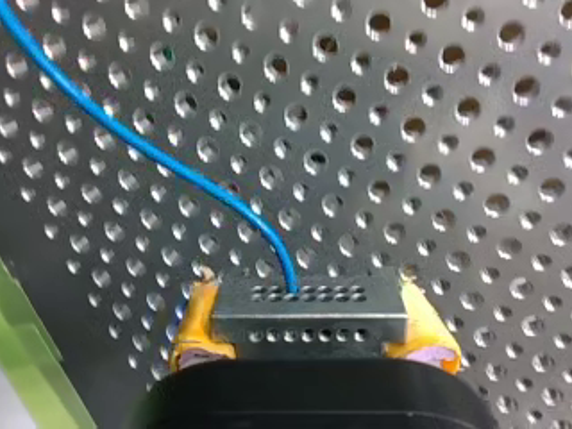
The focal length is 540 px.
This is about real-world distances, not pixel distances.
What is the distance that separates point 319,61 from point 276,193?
2.21 inches

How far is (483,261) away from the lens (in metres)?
0.219

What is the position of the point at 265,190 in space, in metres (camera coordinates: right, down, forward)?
(-0.009, -0.010, 0.225)

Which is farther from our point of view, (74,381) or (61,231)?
(74,381)

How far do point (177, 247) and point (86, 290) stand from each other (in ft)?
0.188

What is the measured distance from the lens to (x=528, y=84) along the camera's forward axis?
0.629ft

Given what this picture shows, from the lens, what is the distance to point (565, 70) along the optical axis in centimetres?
18.5

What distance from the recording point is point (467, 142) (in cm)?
20.1

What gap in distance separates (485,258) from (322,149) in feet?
0.263

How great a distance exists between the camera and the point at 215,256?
24.4cm

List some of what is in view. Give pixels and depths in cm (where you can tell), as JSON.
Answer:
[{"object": "perforated steel table", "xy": [497, 179], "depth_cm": 20.4}, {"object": "thin blue cable", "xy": [140, 147]}, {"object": "grey perforated metal connector block", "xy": [311, 313], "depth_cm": 10.7}]

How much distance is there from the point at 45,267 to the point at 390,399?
23.1 centimetres

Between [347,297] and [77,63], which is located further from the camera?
[77,63]

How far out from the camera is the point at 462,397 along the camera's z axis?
0.079m

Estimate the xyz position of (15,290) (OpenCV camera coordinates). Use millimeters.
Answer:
(-137, 38, 275)

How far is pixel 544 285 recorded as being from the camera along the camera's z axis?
0.218m

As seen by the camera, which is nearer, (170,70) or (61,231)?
(170,70)

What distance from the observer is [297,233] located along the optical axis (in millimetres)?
231
